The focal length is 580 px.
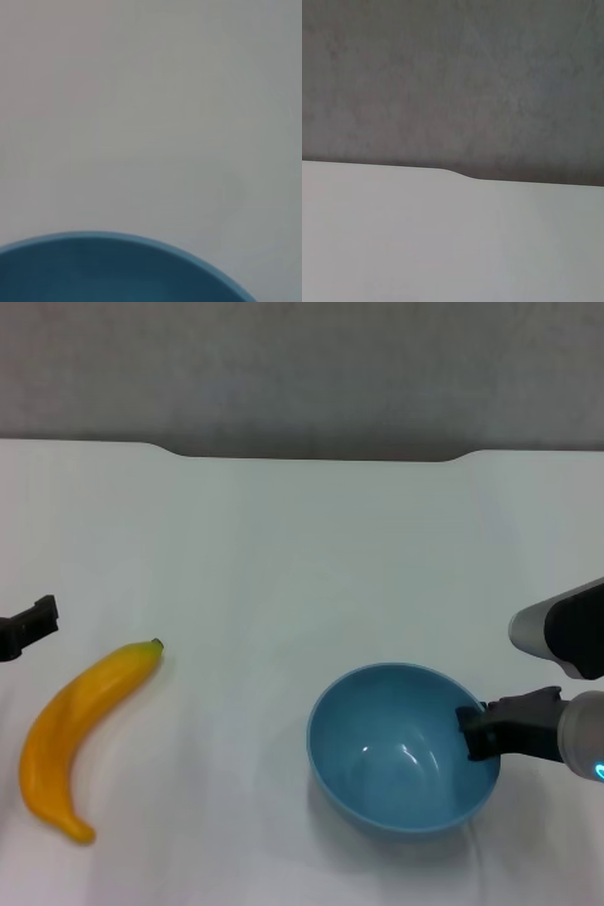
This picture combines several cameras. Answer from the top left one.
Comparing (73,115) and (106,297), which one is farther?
(73,115)

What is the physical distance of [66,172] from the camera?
0.32m

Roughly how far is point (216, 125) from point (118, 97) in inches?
2.64

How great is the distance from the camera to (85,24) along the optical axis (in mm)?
433

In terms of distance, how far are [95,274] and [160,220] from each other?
77mm

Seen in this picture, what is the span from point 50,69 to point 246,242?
0.621ft

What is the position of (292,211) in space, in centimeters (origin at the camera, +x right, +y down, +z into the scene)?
(7.3, 3.1, 29.4)

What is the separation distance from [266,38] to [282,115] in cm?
8.3

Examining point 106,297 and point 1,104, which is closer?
point 106,297

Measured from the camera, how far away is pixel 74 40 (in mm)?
418

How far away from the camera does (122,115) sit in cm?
35.6

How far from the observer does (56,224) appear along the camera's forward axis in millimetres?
297

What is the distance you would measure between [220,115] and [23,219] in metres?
0.13

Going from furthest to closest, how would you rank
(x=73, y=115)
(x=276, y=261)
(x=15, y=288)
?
1. (x=73, y=115)
2. (x=276, y=261)
3. (x=15, y=288)

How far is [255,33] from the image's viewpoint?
0.41 m

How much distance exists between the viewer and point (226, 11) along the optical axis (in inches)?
17.13

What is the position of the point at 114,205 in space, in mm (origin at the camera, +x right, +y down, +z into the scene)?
(-19, 29, 303)

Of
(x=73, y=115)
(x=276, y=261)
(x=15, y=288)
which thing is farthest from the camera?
(x=73, y=115)

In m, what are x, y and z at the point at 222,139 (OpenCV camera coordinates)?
(0.041, -0.006, 0.335)

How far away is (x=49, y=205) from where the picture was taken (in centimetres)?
30.6

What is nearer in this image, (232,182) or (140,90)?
(232,182)

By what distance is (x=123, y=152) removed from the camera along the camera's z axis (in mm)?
333

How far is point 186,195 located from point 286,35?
165 millimetres
